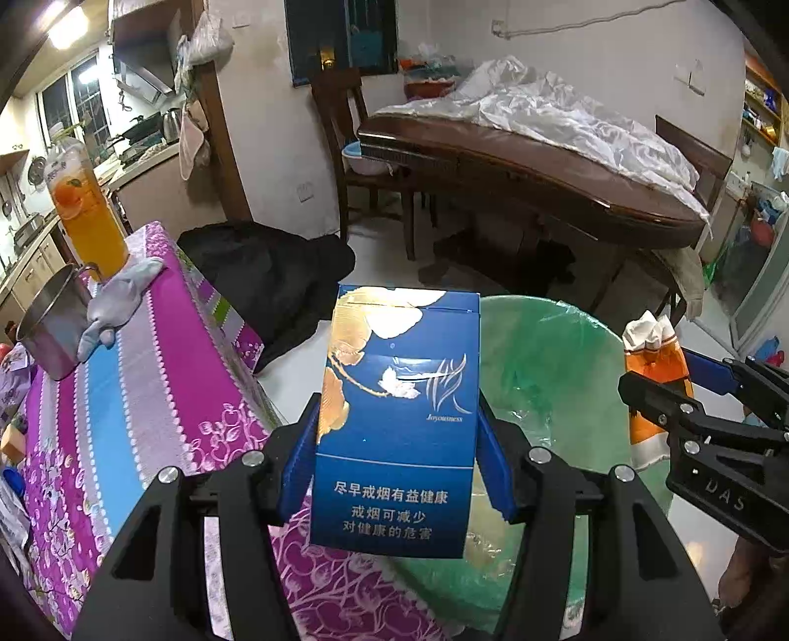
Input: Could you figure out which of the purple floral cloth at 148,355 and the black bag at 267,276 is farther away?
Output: The farther one is the black bag.
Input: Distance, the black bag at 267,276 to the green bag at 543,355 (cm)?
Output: Around 110.3cm, point to point.
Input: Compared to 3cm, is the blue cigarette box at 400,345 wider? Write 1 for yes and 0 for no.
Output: 1
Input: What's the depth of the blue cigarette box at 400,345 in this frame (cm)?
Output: I'd estimate 10.6cm.
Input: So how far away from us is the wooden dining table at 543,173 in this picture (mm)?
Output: The depth is 421mm.
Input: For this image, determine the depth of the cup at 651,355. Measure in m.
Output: The depth is 0.121m.
